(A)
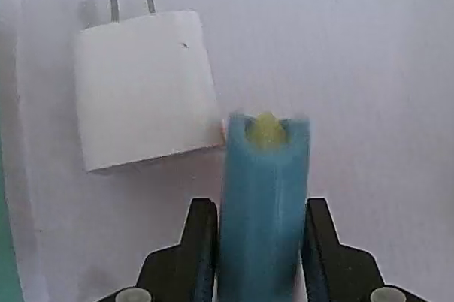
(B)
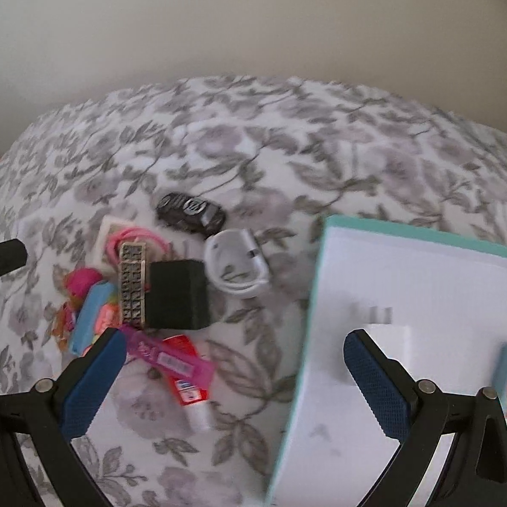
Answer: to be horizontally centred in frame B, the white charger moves left.
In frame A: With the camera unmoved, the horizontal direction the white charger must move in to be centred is right.
